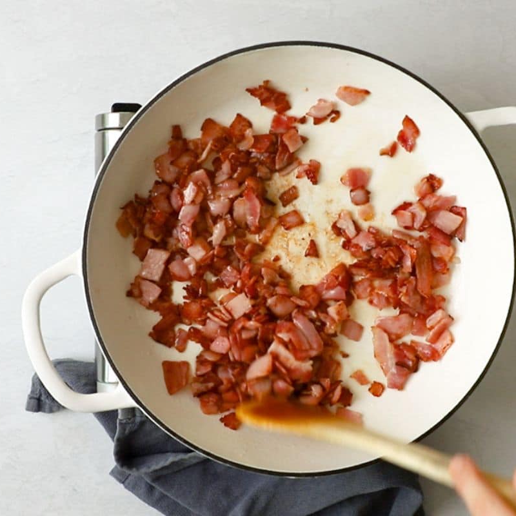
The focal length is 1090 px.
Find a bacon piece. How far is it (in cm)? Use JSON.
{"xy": [423, 269], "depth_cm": 76.8}
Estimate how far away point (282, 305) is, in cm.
76.5
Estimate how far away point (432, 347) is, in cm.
77.6
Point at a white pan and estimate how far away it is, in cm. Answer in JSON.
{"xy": [320, 208], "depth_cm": 77.9}
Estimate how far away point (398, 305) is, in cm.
77.5
